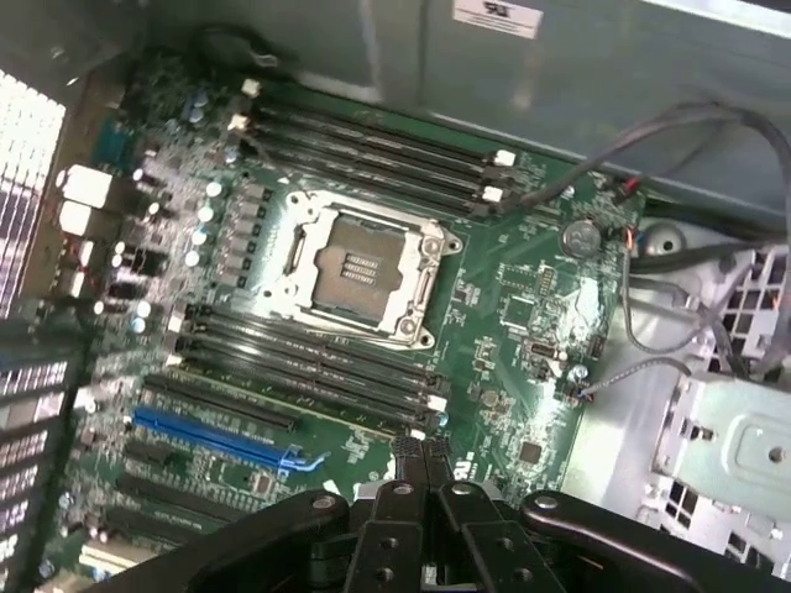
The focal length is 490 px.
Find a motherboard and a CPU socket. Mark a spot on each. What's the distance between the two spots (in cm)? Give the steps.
Motherboard: pixel (325, 287), depth ≈ 27.7 cm
CPU socket: pixel (361, 268), depth ≈ 27.7 cm
Difference in the image plane ≈ 2.3 cm
Depth difference = 27.7 - 27.7 = 0.0 cm
Distance = sqrt(difference in the image plane^2 + depth difference^2) = sqrt(2.3^2 + 0.0^2) = 2.3 cm
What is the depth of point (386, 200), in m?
0.279
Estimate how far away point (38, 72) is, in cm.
22.3
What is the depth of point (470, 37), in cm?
19.0
